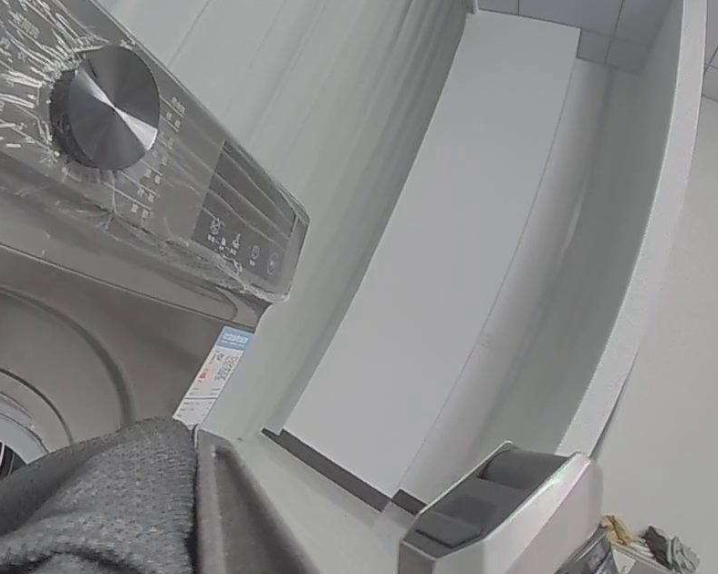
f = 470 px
Query: I'd like the distance from the camera to point (371, 363). Report lengths in m. No need to be exact. Number only.
Result: 2.7
Query: Which one is deeper in the image, point (310, 475) or point (159, 132)?
Result: point (310, 475)
Query: I want to know how far point (535, 212) is from the camera. Report lengths in m. No need to be exact. Number only.
Result: 2.8
Query: Depth estimate for point (428, 173), please. Report lengths in m. No need to be exact. Number only.
Result: 2.7
Query: Less than 0.07 m between the lens and point (18, 22)?
Result: nope
Query: I want to know how far point (431, 17) is from point (535, 212). Report lengths in m. No need to be exact. Number only.
Result: 1.2
